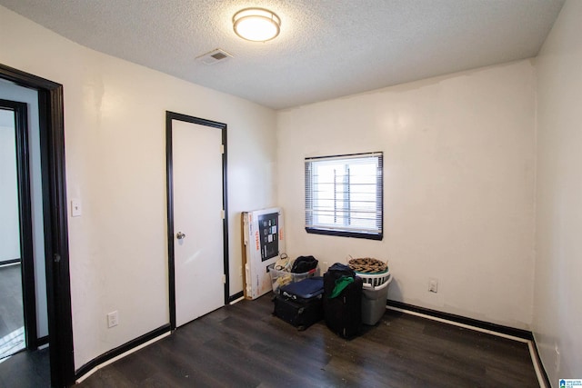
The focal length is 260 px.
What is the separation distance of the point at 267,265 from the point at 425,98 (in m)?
2.64

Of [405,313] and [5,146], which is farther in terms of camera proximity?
[5,146]

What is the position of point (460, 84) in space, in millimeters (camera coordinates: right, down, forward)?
(1609, -1035, 2500)

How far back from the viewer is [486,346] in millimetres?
2217

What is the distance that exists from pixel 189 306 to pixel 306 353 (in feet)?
4.19

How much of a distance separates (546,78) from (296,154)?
250 cm

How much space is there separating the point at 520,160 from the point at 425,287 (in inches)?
58.0

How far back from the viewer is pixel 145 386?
6.03ft

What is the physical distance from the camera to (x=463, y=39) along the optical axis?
75.9 inches

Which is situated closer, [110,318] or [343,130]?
[110,318]

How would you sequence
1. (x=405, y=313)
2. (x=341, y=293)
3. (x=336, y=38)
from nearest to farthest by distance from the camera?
(x=336, y=38) → (x=341, y=293) → (x=405, y=313)

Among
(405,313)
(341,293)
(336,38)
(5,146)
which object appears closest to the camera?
(336,38)

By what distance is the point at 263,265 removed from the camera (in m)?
3.37

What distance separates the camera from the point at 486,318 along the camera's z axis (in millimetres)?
2455

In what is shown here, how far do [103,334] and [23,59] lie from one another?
200 cm

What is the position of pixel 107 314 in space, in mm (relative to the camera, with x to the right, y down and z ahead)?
(-1457, 962, 2096)

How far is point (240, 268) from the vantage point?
3275 mm

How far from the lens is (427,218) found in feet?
8.91

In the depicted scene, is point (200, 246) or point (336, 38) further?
point (200, 246)

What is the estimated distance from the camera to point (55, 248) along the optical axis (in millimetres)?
1784

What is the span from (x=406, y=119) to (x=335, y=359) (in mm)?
2390

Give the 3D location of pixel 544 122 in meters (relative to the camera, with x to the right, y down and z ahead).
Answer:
(1.91, -0.54, 1.99)

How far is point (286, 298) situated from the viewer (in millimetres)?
2736
